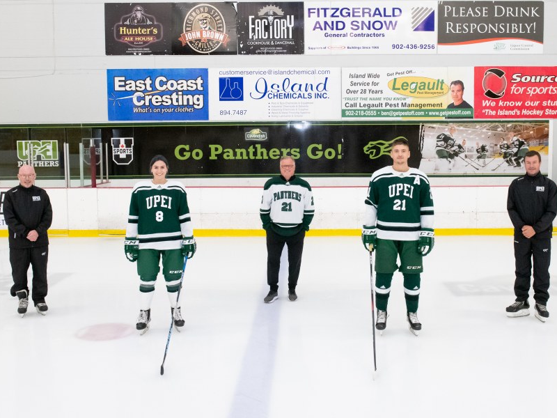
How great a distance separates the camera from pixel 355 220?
34.6 ft

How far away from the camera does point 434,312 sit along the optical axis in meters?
5.31

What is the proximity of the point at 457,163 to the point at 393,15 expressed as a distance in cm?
353

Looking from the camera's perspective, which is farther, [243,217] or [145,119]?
[145,119]

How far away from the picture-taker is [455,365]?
12.8ft

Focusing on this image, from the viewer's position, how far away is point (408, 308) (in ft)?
15.4

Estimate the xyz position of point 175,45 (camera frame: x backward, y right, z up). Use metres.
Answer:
(-12.80, -2.31, 3.65)

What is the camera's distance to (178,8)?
42.0 feet

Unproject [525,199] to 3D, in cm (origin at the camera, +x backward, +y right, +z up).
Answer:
(-492, 214, 8)

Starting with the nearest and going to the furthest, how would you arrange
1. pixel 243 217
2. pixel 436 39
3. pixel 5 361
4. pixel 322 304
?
pixel 5 361
pixel 322 304
pixel 243 217
pixel 436 39

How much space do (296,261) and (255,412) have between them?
2.71m

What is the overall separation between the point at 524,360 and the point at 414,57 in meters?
9.73

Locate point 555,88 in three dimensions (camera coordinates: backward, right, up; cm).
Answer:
(-1253, 614, 266)

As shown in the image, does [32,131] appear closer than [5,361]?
No

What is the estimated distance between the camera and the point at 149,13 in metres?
12.8

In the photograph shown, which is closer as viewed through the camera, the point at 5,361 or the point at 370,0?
the point at 5,361

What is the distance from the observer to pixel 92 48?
12786 millimetres

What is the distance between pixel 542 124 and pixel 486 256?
573 centimetres

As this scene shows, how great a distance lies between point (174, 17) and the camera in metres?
12.8

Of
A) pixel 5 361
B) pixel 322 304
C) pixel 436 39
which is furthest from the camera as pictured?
pixel 436 39

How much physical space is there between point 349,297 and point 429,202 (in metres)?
1.85

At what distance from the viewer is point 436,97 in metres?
12.6

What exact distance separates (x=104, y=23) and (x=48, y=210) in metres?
8.66
